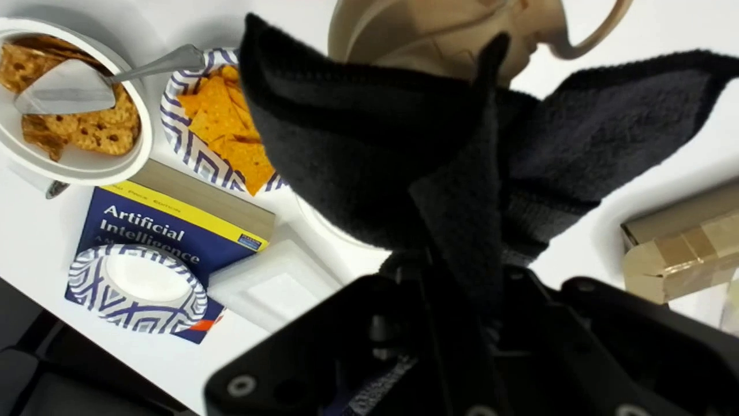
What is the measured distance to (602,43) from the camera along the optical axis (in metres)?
0.392

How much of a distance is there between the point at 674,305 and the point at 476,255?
0.687 m

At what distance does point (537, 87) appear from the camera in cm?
42.1

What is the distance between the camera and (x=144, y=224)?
472 mm

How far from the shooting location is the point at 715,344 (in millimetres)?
96

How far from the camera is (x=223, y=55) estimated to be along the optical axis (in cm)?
36.3

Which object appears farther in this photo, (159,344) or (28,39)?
(159,344)

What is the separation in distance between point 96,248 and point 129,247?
0.112 feet

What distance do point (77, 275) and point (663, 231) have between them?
26.26 inches

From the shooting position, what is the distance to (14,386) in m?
1.046

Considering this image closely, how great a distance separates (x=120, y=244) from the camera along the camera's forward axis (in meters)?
0.449

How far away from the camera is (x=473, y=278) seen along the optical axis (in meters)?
0.111

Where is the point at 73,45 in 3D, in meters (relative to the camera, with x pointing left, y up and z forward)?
(0.254, 0.139, 0.359)

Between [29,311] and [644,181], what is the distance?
1460 mm

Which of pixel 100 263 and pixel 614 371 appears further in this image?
pixel 100 263

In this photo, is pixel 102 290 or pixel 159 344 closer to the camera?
pixel 102 290

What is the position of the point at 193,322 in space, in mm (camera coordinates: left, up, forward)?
(221, -139, 523)
